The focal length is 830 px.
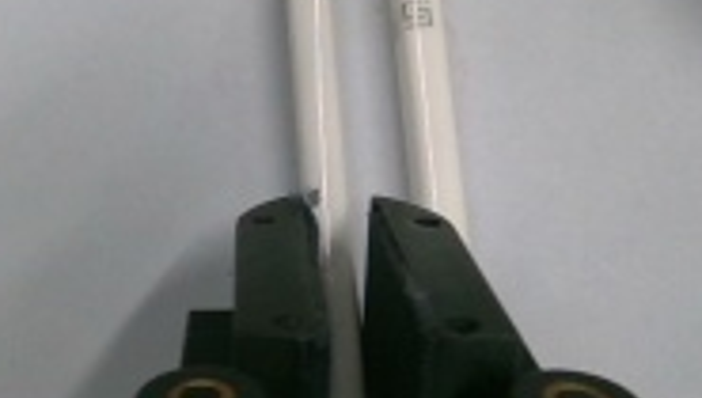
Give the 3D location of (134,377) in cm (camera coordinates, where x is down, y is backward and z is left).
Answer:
(2.3, -10.5, 2.9)

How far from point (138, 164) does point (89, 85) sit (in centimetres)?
1.6

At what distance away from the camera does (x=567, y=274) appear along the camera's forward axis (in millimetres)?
121

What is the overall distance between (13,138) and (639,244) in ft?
0.306

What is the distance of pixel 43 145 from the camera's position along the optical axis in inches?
4.63

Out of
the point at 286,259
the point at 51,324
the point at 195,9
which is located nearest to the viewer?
the point at 286,259

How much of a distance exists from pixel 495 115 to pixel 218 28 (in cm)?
4.6

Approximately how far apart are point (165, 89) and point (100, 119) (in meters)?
0.011

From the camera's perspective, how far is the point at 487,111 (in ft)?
0.431

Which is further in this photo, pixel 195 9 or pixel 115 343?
pixel 195 9

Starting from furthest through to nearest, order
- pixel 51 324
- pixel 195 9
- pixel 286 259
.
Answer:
pixel 195 9
pixel 51 324
pixel 286 259

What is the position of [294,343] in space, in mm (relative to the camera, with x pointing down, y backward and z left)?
(13, -73, 5)

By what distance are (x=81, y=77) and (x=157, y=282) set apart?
0.036 metres

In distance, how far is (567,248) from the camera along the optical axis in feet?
0.404

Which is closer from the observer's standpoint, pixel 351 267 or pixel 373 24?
pixel 351 267

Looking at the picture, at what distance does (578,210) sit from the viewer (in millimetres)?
126

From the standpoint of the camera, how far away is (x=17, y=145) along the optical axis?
0.384 ft

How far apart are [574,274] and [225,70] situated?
60 millimetres

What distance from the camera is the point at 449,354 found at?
75 millimetres

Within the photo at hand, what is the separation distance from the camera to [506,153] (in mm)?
128

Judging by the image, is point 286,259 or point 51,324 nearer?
point 286,259

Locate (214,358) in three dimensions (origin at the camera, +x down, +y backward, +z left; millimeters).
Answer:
(16, -82, 14)

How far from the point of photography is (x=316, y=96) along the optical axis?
4.98 inches
